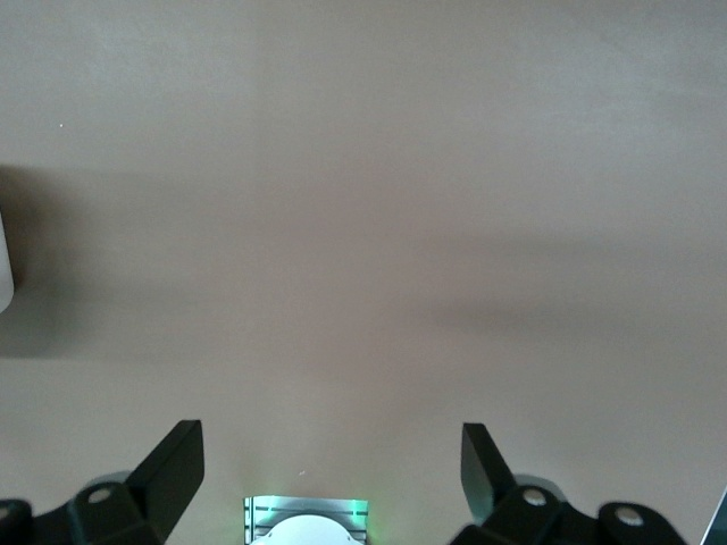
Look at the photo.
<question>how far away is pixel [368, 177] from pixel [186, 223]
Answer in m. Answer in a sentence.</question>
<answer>Going straight from pixel [186, 223] to pixel [368, 177] covers 0.231 meters.</answer>
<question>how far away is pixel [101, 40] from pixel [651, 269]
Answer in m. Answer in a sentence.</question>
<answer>Going straight from pixel [651, 269] to pixel [101, 40] covers 0.721 meters.</answer>
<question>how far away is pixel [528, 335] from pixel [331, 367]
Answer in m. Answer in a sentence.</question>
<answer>Going straight from pixel [331, 367] to pixel [528, 335] covers 0.278 meters.</answer>
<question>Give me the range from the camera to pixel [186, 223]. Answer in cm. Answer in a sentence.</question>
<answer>Along the camera's viewing axis, pixel [186, 223] is 54.1 centimeters out.</answer>
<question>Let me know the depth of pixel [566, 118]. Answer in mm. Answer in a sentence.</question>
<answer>From where the picture was taken, pixel [566, 118] is about 516 millimeters away.</answer>
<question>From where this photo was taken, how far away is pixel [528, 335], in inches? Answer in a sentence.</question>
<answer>Pixel [528, 335] sits 23.9 inches from the camera.</answer>
